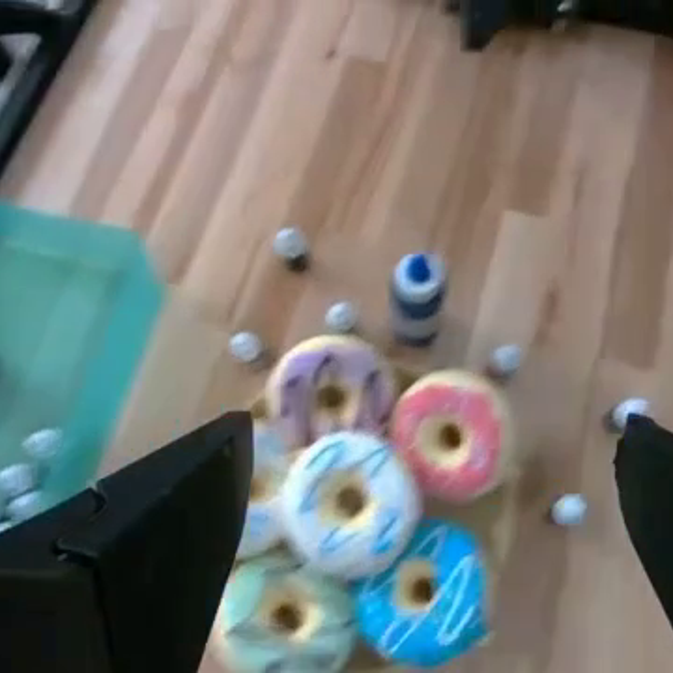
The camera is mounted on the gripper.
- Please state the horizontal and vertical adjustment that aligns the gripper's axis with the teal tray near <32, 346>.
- left: 0.277 metres, then down: 0.101 metres
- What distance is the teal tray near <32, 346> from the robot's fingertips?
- 0.436 metres
